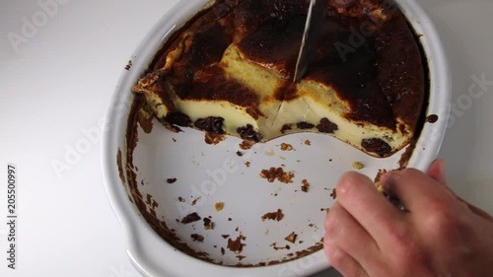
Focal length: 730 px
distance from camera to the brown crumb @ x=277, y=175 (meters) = 0.553
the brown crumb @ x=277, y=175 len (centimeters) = 2.5
